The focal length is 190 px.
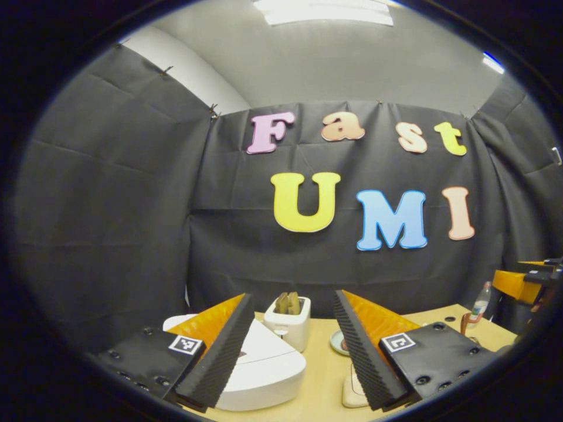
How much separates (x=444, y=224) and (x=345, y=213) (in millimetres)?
531

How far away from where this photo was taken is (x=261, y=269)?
3.003 feet

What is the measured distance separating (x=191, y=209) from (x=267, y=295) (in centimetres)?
78.0

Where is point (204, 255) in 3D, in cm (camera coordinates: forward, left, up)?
(103.9, 47.0, -30.1)

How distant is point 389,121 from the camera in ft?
2.79

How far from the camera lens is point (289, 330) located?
17.46 inches

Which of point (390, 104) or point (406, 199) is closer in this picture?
point (406, 199)

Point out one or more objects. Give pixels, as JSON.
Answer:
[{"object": "ceiling panel", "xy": [323, 10]}]

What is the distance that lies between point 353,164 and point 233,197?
705 millimetres

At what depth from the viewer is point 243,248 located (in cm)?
97.0

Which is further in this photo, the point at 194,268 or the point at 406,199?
the point at 194,268

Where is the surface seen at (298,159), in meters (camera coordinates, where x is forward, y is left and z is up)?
(1.005, -0.094, 0.325)

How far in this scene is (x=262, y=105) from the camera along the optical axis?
3091 mm

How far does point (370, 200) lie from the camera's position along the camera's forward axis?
0.82 meters

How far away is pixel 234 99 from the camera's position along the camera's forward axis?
9.186 ft

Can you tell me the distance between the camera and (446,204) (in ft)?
2.17

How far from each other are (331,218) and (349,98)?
2.59m

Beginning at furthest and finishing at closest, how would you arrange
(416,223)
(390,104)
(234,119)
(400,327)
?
(234,119)
(390,104)
(416,223)
(400,327)
